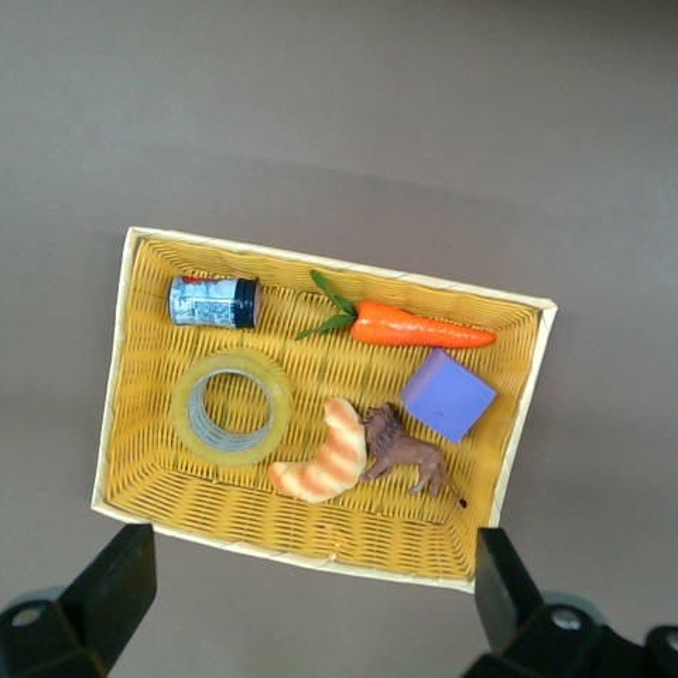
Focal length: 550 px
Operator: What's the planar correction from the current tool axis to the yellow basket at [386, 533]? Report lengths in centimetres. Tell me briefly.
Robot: Go 4.4 cm right and 17.9 cm down.
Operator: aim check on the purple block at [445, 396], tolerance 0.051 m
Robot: No.
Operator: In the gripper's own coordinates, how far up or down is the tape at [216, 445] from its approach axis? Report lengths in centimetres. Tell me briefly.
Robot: The gripper should go 8.3 cm down.
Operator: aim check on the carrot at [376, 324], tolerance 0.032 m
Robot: No.
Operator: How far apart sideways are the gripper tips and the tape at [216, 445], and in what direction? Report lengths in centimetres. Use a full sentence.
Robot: With respect to the gripper tips, the lateral displacement of the tape at [216, 445] is 12.1 cm left.
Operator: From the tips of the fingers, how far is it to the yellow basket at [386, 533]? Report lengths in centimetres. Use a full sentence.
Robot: The yellow basket at [386, 533] lies roughly 41.4 cm from the fingertips.
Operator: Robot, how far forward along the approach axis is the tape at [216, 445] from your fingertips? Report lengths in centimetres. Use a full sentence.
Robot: Along the gripper's pointing direction, the tape at [216, 445] lies ahead of the fingertips by 35.6 cm.
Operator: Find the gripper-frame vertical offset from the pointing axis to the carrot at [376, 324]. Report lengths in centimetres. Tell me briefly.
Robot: It's 3.5 cm up in the gripper's frame.
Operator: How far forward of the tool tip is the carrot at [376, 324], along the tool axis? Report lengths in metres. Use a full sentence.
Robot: In the gripper's forward direction, the gap from the tips to the carrot at [376, 324] measures 0.356 m.
